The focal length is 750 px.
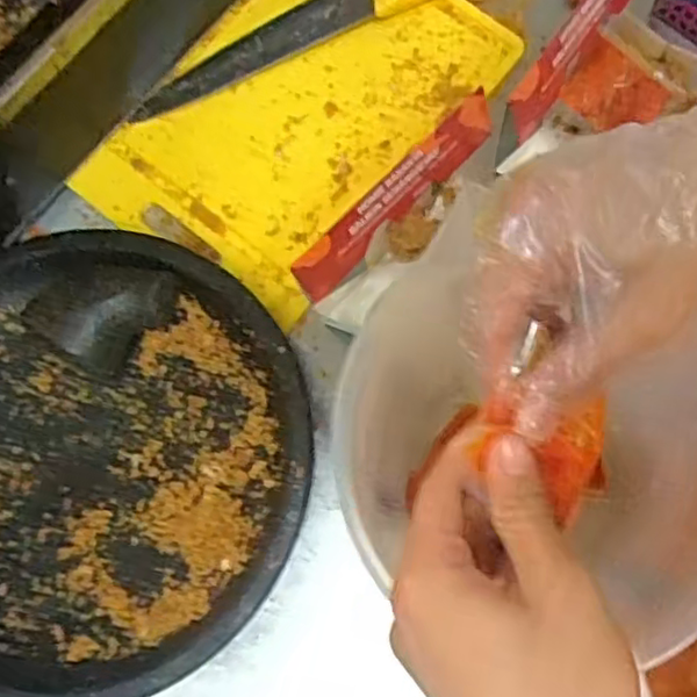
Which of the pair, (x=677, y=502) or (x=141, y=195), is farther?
(x=141, y=195)

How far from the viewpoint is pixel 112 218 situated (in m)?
0.666

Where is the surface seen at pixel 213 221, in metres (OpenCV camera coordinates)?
(-0.112, -0.107, 0.650)

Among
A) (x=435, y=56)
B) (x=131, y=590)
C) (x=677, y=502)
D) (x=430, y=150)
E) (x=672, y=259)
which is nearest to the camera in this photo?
(x=672, y=259)

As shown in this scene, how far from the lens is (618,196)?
0.783ft

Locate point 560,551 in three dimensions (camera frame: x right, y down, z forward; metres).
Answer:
(0.070, 0.067, 0.243)

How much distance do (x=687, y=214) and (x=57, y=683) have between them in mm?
532

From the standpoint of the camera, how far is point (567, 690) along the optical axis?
21.5 centimetres

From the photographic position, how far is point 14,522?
1.990 ft

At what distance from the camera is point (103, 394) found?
2.030 feet

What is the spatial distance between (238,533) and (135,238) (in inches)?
9.61

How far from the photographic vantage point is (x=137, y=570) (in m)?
0.583

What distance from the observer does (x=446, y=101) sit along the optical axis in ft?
2.114

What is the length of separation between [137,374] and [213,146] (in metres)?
0.203

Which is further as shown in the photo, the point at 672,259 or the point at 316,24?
the point at 316,24

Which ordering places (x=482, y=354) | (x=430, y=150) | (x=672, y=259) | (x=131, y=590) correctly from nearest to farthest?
(x=672, y=259) < (x=482, y=354) < (x=430, y=150) < (x=131, y=590)

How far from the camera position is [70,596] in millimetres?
584

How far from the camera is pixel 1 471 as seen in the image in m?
0.617

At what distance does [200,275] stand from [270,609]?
26.2 cm

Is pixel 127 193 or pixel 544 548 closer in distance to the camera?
pixel 544 548

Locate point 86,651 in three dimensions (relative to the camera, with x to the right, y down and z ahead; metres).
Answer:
(-0.188, 0.219, 0.566)

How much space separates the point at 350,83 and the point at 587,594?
527mm

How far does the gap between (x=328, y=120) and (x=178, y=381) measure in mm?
255
